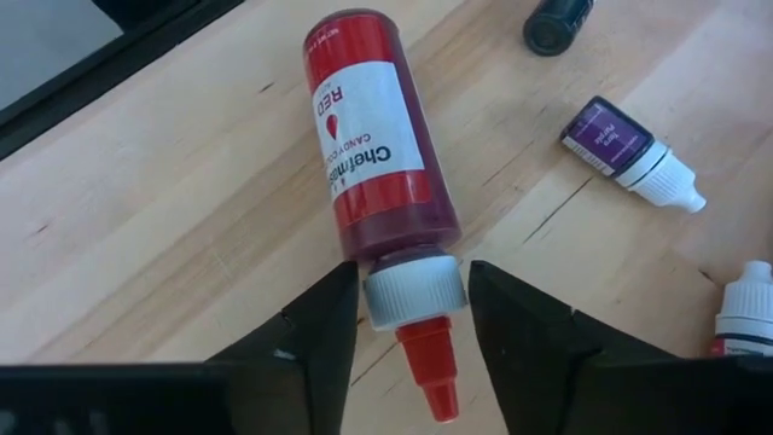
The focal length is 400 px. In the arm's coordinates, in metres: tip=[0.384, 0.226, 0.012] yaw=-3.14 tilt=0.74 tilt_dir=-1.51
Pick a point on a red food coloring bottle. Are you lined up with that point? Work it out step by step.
Red food coloring bottle: pixel (393, 207)
Spot straight below the gripper: (423, 284)
Gap right in the picture: about -0.008 m
Gap up in the picture: about 0.017 m
Picture right, in the arm's axes = (cos(yaw), sin(yaw)) = (cos(-3.14), sin(-3.14)) = (-1.000, -0.002)
Picture up, in the arm's axes = (-sin(yaw), cos(yaw)) = (0.002, -1.000)
Move = gap right * picture right + gap up * picture up = -0.008 * (-1.000, -0.002) + 0.017 * (0.002, -1.000) = (0.008, -0.017) m
Target = tip + move = (0.384, 0.226) + (0.008, -0.017) = (0.392, 0.209) m
Length of the move = sqrt(0.008^2 + (-0.017)^2) = 0.019 m
Lined up (within 0.02 m)? 0.019 < 0.02, so yes
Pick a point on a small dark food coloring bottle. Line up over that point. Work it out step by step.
Small dark food coloring bottle: pixel (602, 134)
Spot straight below the gripper: (423, 284)
Gap right in the picture: about 0.060 m
Gap up in the picture: about 0.050 m
Picture right, in the arm's axes = (cos(yaw), sin(yaw)) = (cos(-3.14), sin(-3.14)) = (-1.000, -0.002)
Picture up, in the arm's axes = (-sin(yaw), cos(yaw)) = (0.002, -1.000)
Move = gap right * picture right + gap up * picture up = 0.060 * (-1.000, -0.002) + 0.050 * (0.002, -1.000) = (-0.060, -0.050) m
Target = tip + move = (0.384, 0.226) + (-0.060, -0.050) = (0.324, 0.176) m
Length of the move = sqrt((-0.060)^2 + (-0.050)^2) = 0.078 m
Already lined up (within 0.02 m)? 0.078 >= 0.02, so no
